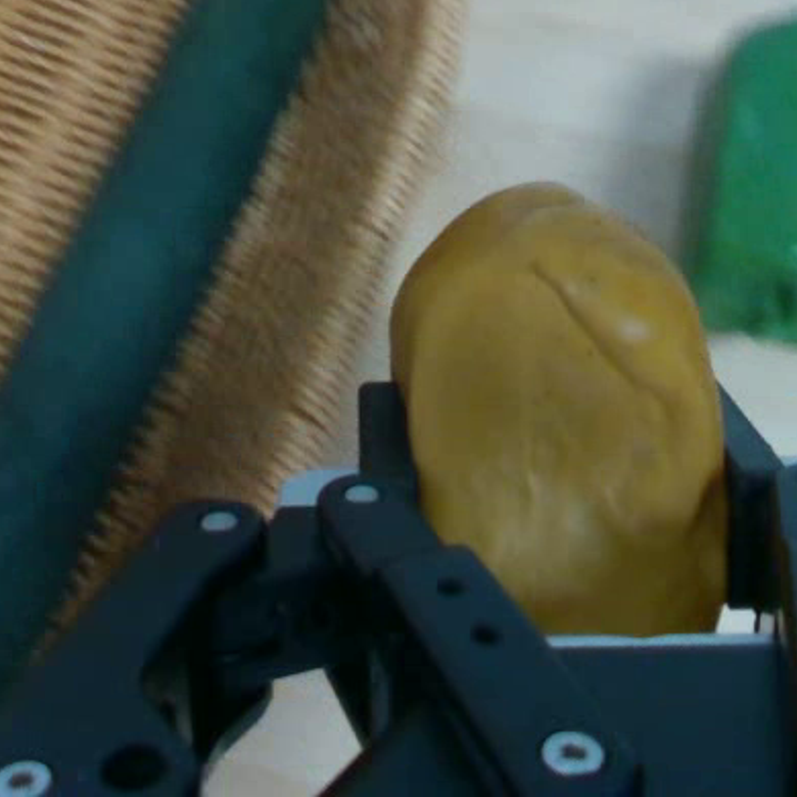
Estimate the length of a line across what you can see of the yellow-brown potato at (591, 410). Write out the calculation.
Real span ≈ 4.1 cm
Opposite edges: (409, 437), (716, 393)
Span in pixels = sqrt((716 - 409)^2 + (437 - 393)^2) = 310 px
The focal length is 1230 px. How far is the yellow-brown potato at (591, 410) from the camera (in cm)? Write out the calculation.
Distance = focal length * real span / span in pixels = 1230 * 4.1 / 310 = 16.3 cm
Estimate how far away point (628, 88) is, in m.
0.36
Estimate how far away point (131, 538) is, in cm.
31.9
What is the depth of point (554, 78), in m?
0.36
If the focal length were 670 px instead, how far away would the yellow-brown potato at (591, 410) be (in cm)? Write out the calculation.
Distance = focal length * real span / span in pixels = 670 * 4.1 / 310 = 8.9 cm
